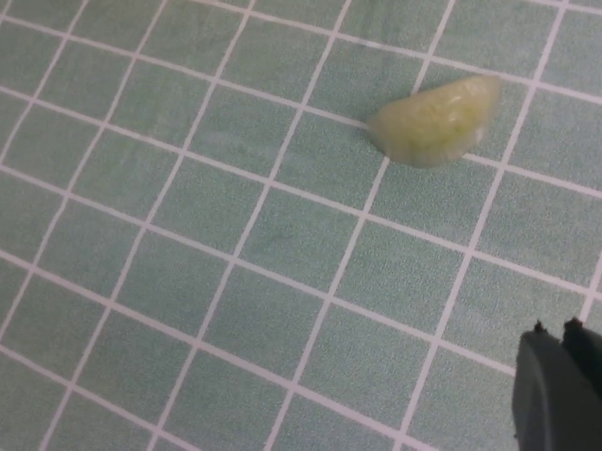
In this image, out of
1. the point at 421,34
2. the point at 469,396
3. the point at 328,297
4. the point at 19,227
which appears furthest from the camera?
the point at 19,227

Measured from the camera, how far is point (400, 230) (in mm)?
244

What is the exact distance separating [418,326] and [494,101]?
4.00 inches

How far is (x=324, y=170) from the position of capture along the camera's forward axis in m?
0.26

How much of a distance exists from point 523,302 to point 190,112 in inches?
7.07

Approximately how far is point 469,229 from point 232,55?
5.76 inches

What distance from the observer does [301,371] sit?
240 millimetres

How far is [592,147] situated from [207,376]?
0.19 metres

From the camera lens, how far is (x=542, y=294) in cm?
22.2

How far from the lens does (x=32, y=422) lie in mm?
266

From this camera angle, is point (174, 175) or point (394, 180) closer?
point (394, 180)

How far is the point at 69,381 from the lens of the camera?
0.875 feet

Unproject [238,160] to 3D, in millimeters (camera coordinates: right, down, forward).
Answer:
(-30, -31, 273)

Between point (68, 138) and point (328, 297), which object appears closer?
point (328, 297)

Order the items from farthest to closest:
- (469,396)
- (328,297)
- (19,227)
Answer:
(19,227) → (328,297) → (469,396)

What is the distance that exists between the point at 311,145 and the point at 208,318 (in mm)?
92

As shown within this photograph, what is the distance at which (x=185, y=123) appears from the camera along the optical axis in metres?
0.29

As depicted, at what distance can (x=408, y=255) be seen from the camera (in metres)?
0.24

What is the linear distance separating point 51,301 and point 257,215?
0.355 feet

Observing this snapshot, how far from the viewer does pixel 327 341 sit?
240 mm

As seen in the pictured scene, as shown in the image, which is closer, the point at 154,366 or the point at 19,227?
the point at 154,366

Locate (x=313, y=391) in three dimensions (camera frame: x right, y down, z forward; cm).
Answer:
(0.5, 7.0, 23.7)

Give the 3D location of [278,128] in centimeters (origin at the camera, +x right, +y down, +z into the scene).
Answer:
(-1.1, -4.6, 27.2)
